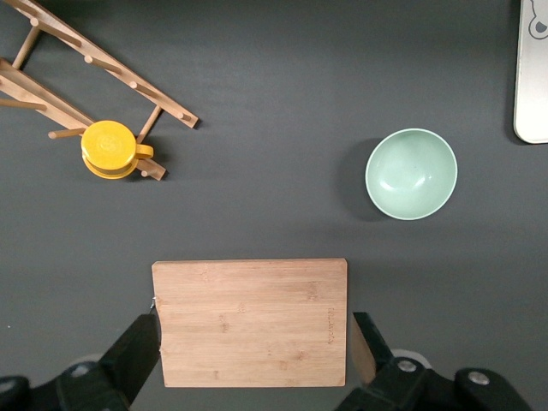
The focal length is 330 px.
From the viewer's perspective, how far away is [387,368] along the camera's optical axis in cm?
10.5

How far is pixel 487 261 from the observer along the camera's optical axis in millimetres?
565

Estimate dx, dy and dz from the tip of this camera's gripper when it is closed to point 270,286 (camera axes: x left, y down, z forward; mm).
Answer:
(1, 69, 400)

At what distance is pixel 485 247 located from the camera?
56.0 cm

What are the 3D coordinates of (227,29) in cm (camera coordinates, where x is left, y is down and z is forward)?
(7.6, -27.6, 50.8)

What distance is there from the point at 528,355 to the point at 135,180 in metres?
0.76

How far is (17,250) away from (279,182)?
1.559 feet

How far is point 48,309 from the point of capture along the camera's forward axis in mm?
596

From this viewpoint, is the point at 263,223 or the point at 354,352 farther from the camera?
the point at 263,223

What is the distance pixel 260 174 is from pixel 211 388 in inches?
16.17

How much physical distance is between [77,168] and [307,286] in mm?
434

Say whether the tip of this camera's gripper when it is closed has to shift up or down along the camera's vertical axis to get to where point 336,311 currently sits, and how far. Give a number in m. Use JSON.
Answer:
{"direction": "down", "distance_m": 0.114}

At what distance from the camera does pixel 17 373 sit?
2.035ft

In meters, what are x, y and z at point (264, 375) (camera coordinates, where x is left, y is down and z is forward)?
(0.022, 0.301, 0.597)

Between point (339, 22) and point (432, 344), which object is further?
point (432, 344)

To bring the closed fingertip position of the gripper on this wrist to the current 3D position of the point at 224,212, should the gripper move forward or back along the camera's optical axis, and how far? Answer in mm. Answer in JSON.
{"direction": "forward", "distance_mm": 394}

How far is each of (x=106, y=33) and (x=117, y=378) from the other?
559 millimetres

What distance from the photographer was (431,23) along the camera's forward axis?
501mm

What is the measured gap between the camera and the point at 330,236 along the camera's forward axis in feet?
1.84

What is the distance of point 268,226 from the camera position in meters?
0.56

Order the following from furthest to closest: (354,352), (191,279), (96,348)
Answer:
(96,348), (191,279), (354,352)

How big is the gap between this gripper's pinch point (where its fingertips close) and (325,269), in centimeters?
40.7

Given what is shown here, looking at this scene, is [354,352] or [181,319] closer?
[354,352]

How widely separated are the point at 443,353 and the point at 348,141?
0.42m

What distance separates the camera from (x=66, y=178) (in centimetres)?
55.4

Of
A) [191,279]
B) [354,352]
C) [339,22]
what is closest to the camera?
[354,352]

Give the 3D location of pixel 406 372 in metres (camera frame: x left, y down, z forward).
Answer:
(-0.040, 0.050, 0.101)
